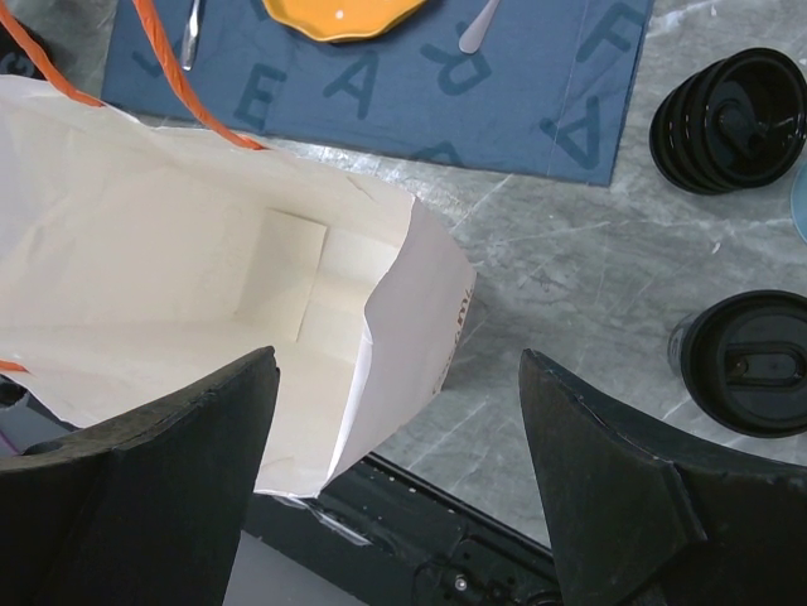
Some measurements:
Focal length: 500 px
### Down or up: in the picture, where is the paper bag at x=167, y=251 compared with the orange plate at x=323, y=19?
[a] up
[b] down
b

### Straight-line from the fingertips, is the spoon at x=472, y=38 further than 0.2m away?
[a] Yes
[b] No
a

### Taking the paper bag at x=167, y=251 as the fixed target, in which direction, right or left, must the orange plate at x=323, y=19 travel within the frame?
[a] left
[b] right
a

